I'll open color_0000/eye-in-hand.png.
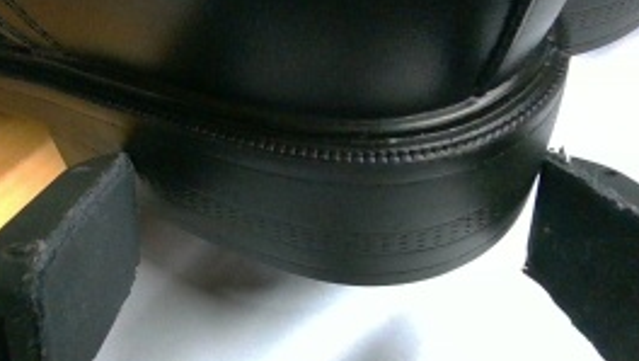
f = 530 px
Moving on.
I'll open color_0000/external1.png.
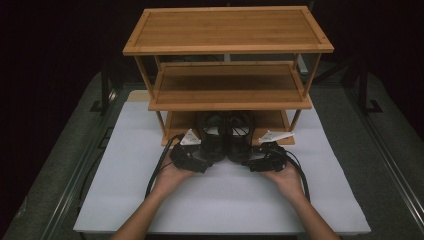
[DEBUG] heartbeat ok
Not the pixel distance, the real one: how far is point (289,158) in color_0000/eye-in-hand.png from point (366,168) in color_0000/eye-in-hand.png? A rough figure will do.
The distance is about 1 cm.
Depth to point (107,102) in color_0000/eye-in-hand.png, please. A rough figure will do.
Close to 8 cm.
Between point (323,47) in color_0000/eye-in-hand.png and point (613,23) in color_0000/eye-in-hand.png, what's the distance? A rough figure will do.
10 cm or so.
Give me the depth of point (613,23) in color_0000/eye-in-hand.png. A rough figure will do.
That's 14 cm.
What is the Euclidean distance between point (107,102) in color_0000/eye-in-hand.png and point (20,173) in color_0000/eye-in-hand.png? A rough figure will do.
7 cm
